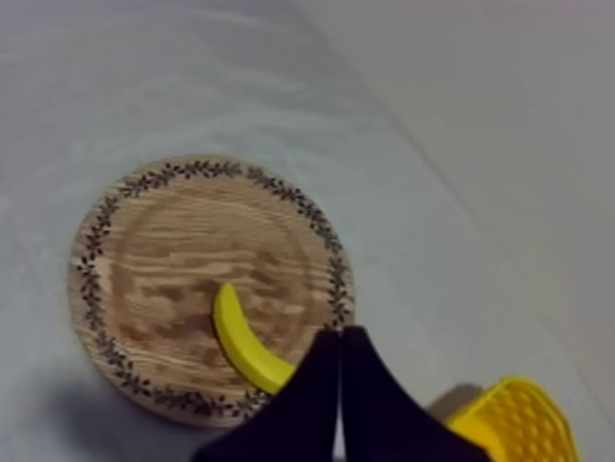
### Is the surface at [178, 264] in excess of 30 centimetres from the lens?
yep

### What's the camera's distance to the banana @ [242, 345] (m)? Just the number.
0.427

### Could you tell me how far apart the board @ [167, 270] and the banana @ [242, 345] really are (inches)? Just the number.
4.5

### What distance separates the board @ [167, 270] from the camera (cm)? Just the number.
47.3

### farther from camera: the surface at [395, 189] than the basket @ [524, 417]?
yep

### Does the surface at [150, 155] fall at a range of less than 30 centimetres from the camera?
nope

